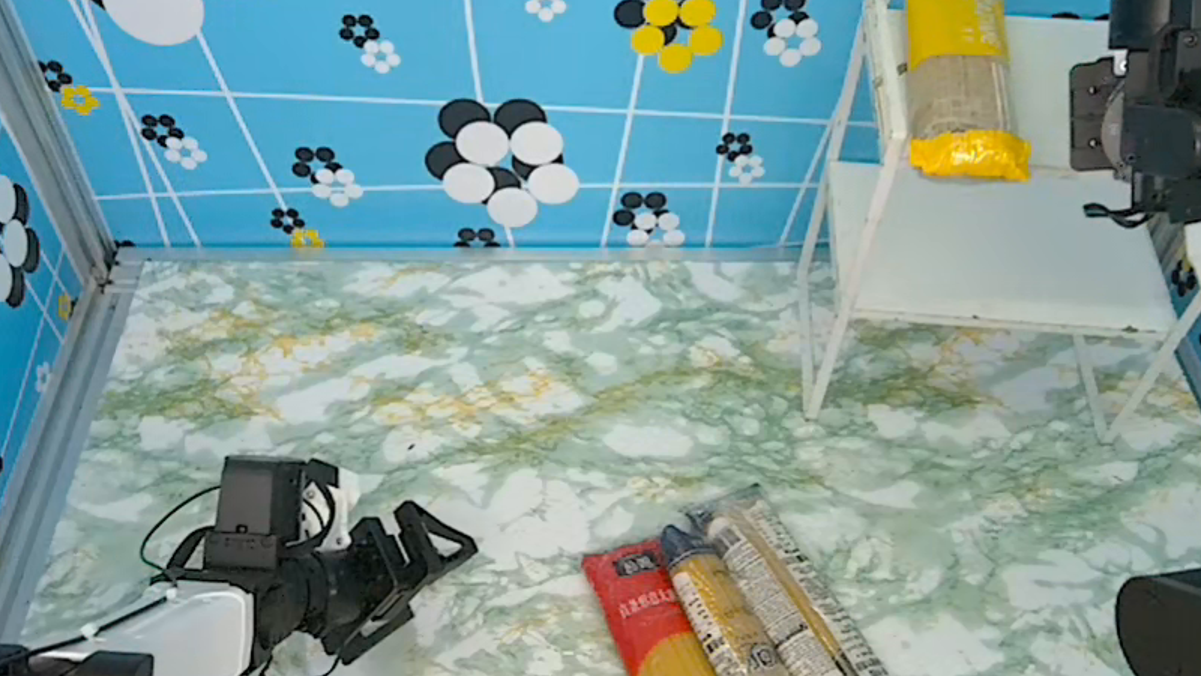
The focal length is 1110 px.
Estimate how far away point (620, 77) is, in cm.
109.9
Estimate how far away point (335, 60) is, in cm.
108.5
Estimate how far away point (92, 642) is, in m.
0.529
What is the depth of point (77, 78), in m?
1.089
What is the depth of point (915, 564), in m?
0.987
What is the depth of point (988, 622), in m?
0.950
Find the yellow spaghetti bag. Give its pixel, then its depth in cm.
(961, 122), 80.0 cm
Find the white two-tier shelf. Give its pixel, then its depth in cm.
(994, 259), 104.3 cm
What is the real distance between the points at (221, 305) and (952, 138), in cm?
76.3
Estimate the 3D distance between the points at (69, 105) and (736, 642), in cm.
83.9
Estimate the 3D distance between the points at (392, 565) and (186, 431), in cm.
36.1
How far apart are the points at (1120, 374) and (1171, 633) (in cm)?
63.7
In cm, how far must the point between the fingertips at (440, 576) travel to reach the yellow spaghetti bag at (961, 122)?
54.2
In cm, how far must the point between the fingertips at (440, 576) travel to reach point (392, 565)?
10.2
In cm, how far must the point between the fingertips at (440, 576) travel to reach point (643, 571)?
17.3
